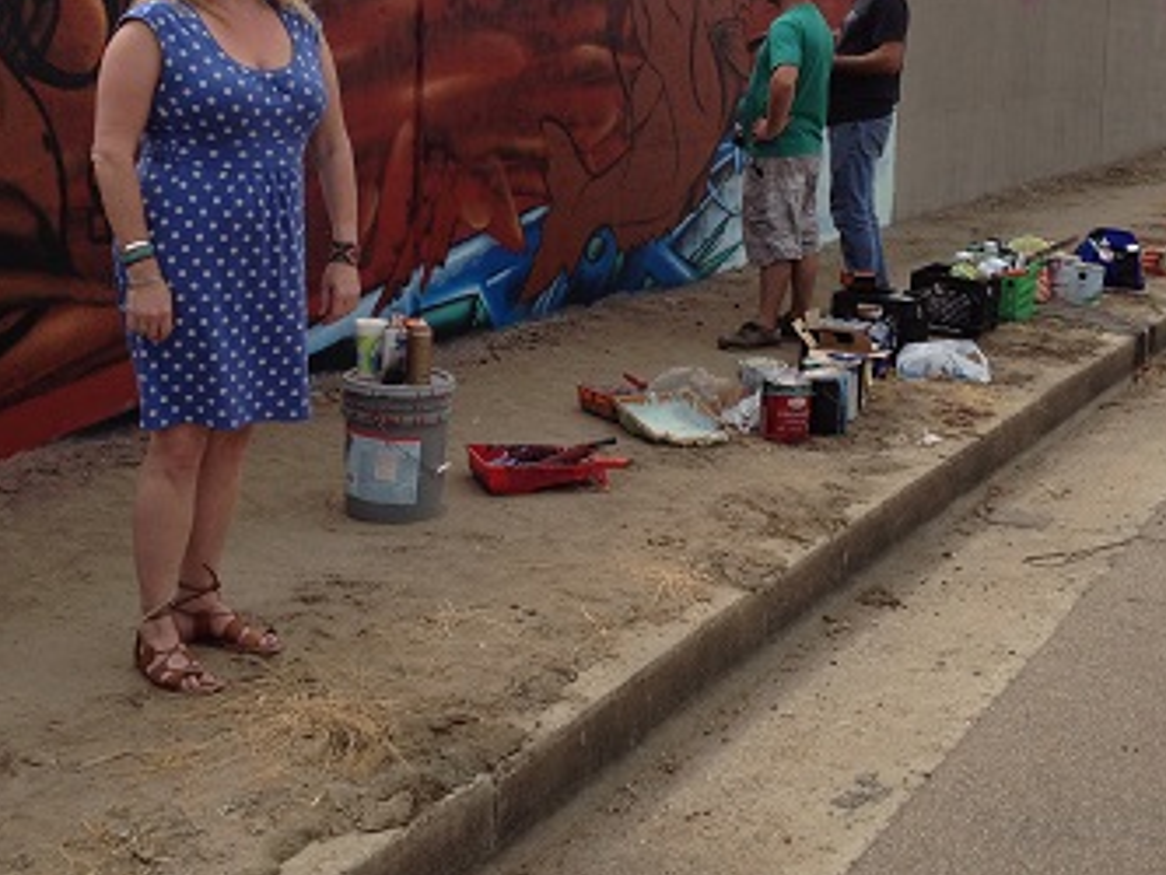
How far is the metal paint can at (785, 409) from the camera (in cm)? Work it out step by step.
Edges: (785, 375), (785, 444)
Physical size ≈ 25.4 cm
Apparent size = 444 − 375 = 69 px
Focal length ≈ 1730 px
Distance from the camera = focal length × physical size / apparent size = 1730 × 25.4 / 69 = 636.8 cm
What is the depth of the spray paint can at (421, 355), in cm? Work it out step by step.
Edges: (419, 317), (419, 385)
Physical size ≈ 20.1 cm
Apparent size = 385 − 317 = 68 px
Distance from the camera = focal length × physical size / apparent size = 1730 × 20.1 / 68 = 511.4 cm
